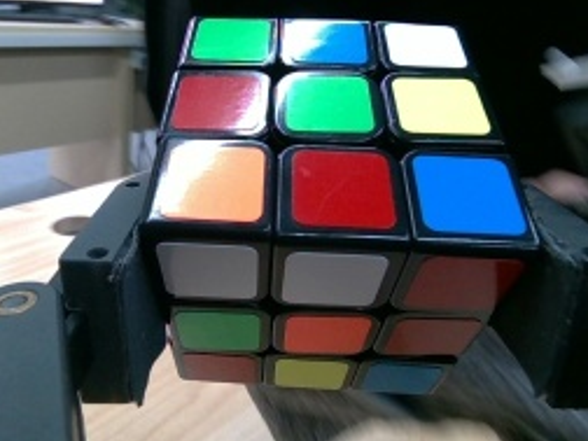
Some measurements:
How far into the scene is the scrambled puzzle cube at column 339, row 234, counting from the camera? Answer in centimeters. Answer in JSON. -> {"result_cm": 7.6}
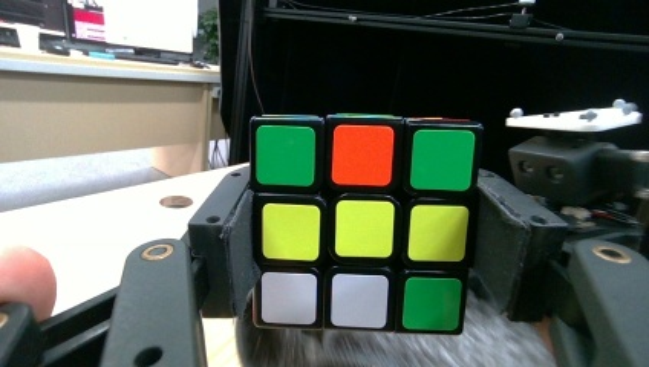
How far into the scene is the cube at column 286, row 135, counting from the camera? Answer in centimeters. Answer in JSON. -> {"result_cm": 9.1}
